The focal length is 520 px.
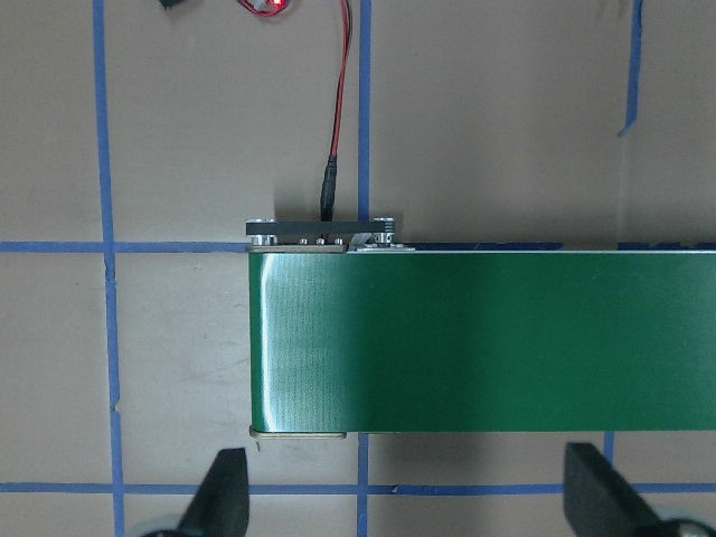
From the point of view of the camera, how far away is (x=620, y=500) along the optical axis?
0.114 m

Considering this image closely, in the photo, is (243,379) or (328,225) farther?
(243,379)

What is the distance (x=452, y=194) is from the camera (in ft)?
1.579

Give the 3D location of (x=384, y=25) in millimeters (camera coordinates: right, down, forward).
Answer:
(21, -221, 466)

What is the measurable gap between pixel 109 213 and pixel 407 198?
0.913 ft

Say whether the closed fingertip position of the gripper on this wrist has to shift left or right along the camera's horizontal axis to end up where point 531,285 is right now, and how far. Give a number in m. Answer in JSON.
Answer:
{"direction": "right", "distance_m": 0.125}

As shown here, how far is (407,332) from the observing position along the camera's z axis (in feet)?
1.380

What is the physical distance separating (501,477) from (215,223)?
0.369m

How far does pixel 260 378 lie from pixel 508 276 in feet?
0.714

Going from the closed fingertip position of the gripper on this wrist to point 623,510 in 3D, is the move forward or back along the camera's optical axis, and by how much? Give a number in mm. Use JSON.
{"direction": "back", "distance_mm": 50}

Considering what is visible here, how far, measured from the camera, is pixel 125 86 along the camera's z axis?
1.547ft

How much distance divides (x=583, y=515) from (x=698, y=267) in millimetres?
360

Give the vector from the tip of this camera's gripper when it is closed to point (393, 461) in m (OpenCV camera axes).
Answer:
(0.019, 0.129, 0.346)

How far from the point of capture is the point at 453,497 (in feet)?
1.669

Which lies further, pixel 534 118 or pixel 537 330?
pixel 534 118

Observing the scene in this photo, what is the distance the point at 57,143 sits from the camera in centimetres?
47.7

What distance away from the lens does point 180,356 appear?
49.7cm

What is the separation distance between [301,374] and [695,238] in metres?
0.385

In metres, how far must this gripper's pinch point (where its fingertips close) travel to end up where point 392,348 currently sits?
0.262

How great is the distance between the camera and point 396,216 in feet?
1.586

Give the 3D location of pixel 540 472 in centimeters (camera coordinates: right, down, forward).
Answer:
(17.6, 19.7, 50.6)

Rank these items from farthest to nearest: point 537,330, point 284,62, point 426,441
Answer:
point 426,441 > point 284,62 > point 537,330

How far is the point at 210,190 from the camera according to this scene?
0.481m

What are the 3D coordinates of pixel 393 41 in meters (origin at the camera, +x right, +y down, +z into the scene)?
(0.029, -0.206, 0.468)

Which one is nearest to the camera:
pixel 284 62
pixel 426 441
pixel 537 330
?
pixel 537 330

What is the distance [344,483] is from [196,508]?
1.396 feet

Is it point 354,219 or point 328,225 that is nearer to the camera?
point 328,225
